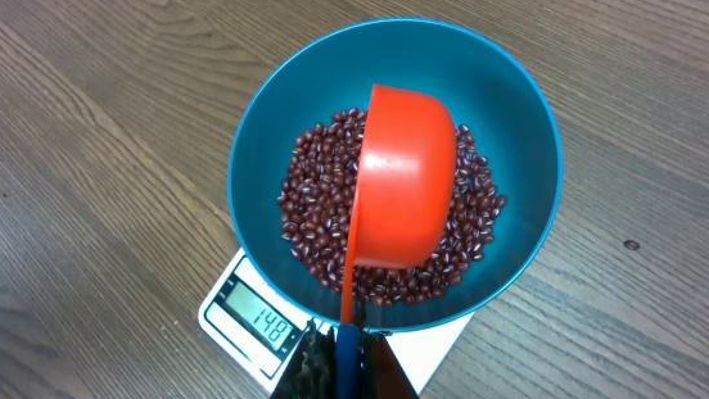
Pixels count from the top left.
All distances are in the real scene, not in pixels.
[request] Distance between the spot at pixel (448,136) and the spot at pixel (486,86) please
[reply] About 4.8 in apart.
[request] The spot at pixel (64,359) — depth?
[reply] 12.6 in from the camera.
[request] What distance is the spot at pixel (468,57) from the camera at?
[reply] I'd say 9.1 in.
[request] Length of the straight line joining the spot at pixel (492,77) and the spot at pixel (64,359)?
[reply] Close to 14.5 in.
[request] is the spot at pixel (279,291) more distant from the lens than the spot at pixel (448,136)
Return a boolean.
[reply] true
[request] the depth at the spot at pixel (379,358)?
[reply] Estimated at 3.0 in.
[request] Calculate the distance from the spot at pixel (379,358) to the spot at pixel (468,57).
[reply] Straight line: 7.8 in.
